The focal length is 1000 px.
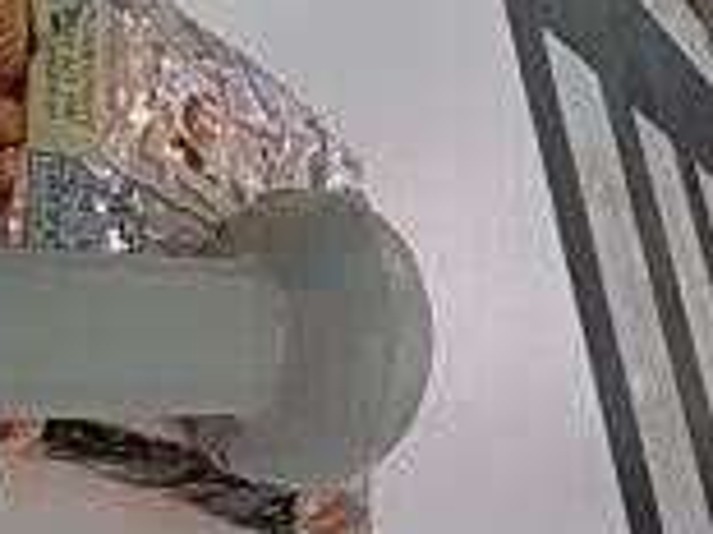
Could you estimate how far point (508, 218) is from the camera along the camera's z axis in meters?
0.65

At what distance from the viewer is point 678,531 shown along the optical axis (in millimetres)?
3174

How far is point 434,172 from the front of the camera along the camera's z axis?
58.3 cm

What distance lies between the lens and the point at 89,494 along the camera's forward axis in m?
0.30

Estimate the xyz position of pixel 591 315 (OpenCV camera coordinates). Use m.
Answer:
(0.717, 0.152, 3.109)

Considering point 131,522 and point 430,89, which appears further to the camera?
point 430,89

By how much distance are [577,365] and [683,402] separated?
10.462 ft

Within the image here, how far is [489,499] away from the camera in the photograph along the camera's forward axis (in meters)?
0.51

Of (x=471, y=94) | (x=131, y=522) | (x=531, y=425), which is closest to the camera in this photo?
(x=131, y=522)

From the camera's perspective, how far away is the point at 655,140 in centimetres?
454.2

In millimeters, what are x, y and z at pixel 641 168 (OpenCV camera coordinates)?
(1162, -400, 4180)

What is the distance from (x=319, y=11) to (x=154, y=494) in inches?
11.68

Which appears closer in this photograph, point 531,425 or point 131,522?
point 131,522

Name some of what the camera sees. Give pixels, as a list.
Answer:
- scanner [315,338]

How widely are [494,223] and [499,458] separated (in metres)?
0.16

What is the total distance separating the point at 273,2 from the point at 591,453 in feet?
1.14

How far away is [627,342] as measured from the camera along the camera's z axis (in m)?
3.32

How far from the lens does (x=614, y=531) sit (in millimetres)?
630
